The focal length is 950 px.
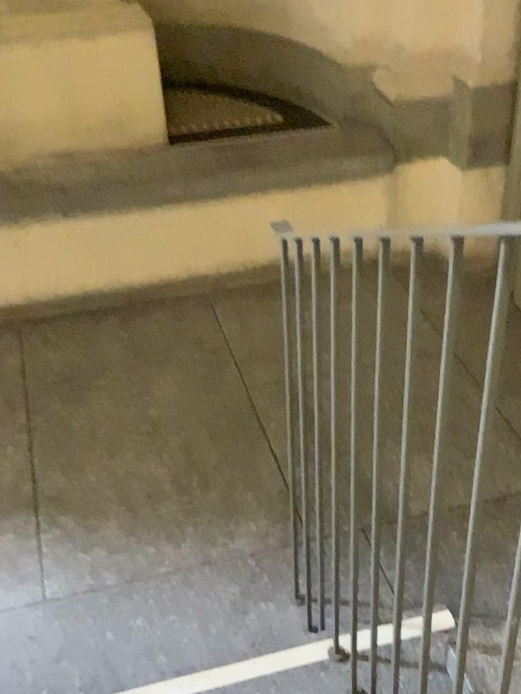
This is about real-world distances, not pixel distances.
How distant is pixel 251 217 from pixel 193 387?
2.77ft

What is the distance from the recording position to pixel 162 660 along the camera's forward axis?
226 cm

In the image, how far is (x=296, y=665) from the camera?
6.73 ft

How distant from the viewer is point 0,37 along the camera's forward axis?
3348 mm

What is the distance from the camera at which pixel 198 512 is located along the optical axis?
8.79 feet

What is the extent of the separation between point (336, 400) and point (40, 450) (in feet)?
4.90

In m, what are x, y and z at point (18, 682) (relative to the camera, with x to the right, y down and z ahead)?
(-0.56, 0.78, 2.20)

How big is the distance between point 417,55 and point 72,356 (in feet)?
5.43

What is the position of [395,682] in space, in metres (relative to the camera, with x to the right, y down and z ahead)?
(0.28, 0.70, 1.94)

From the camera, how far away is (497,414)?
2.97 m

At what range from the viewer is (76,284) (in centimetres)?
364

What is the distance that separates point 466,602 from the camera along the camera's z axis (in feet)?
4.37

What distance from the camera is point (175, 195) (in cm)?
347

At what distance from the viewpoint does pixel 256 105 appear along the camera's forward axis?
13.2ft

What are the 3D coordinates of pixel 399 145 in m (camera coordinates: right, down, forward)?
(0.53, -0.77, 3.67)

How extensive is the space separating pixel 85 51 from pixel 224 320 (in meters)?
1.05
